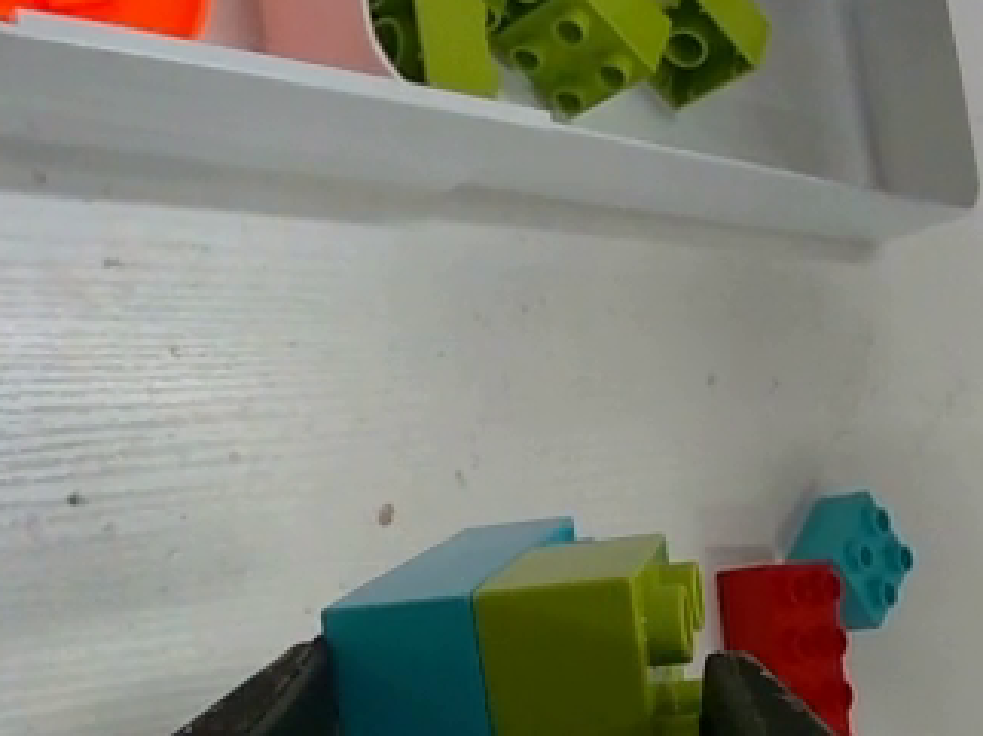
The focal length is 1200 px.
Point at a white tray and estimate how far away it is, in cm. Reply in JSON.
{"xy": [837, 145], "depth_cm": 42.4}
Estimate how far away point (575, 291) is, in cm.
32.5
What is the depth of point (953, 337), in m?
0.470
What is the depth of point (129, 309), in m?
0.237
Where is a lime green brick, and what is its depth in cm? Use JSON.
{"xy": [587, 627], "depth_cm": 13.7}
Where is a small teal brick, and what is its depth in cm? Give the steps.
Pixel: (850, 529)
Opposite edges: (812, 505), (895, 603)
Apparent size = √((895 - 812)² + (603 - 505)²) = 128 px
Physical size ≈ 4.1 cm
Distance from the camera = focal length · physical size / apparent size = 1200 · 4.1 / 128 = 38.4 cm
